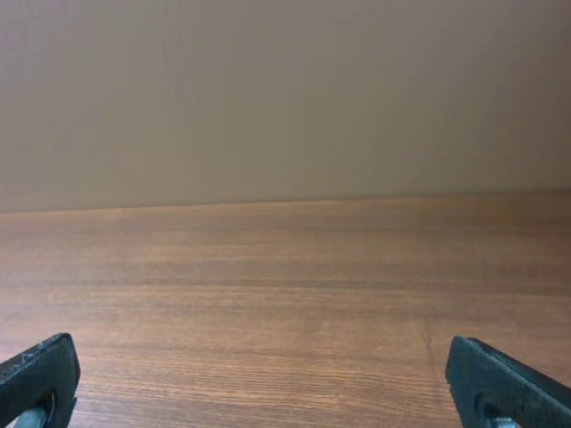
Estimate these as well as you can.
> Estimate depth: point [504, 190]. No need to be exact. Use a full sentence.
The distance between the camera and point [504, 190] comes out to 586 mm.
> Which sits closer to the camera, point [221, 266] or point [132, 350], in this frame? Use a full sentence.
Looking at point [221, 266] and point [132, 350], what sits nearer the lens is point [132, 350].
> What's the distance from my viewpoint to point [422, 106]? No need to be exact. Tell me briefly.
The distance from the camera to point [422, 106] is 539 mm.
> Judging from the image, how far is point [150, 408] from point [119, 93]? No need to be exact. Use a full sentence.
The actual distance between point [150, 408] and point [119, 93] is close to 453 mm.
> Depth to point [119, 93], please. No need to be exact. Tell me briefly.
From the lens, point [119, 93] is about 569 mm away.
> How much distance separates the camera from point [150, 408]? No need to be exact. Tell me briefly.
The depth at point [150, 408] is 299 mm.
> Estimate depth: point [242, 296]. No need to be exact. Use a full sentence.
The distance between the camera and point [242, 296] comes out to 417 mm.
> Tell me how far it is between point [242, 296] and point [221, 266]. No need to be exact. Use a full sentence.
Measured in 3D, the distance from point [242, 296] to point [221, 266] is 67 mm.
